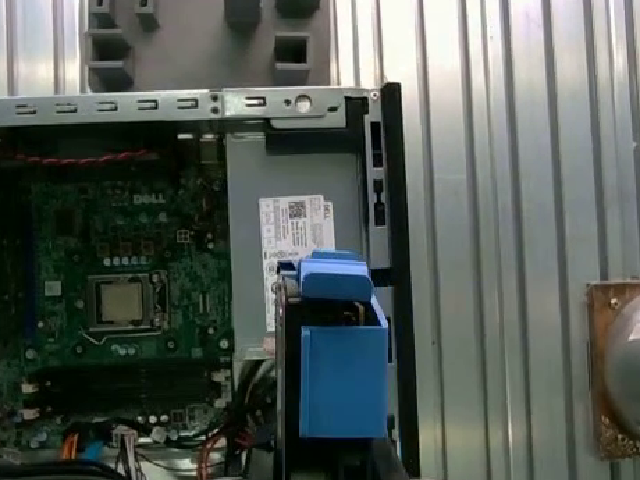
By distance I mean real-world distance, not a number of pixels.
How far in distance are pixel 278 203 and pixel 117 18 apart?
0.849ft

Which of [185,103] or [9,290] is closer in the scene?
[185,103]

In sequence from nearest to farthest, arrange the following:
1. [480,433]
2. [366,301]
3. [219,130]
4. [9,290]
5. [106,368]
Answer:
[366,301] → [219,130] → [9,290] → [106,368] → [480,433]

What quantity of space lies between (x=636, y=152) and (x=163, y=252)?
0.435 m

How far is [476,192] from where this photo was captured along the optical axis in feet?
1.639

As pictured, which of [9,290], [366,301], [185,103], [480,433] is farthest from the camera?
[480,433]

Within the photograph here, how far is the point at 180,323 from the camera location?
1.468ft

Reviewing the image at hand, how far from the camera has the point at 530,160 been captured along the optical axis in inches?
19.91

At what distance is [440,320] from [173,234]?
244 millimetres

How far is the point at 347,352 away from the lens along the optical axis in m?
0.124

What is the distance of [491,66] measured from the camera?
0.503 m

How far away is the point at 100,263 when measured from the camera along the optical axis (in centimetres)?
44.0

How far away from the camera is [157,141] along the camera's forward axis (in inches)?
12.77

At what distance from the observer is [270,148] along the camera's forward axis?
1.045 feet

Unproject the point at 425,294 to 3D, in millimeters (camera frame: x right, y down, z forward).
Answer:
(92, 48, 492)

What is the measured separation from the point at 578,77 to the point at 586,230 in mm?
140

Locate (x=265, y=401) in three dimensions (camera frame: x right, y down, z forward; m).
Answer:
(-0.045, 0.130, 0.444)

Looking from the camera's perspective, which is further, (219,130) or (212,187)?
(212,187)

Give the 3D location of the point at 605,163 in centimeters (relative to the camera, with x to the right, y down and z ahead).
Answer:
(26.0, -7.0, 51.3)

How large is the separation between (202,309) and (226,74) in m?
0.201

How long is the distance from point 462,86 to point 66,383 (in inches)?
16.67

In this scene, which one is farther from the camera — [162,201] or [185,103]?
[162,201]

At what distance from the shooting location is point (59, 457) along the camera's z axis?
0.419m
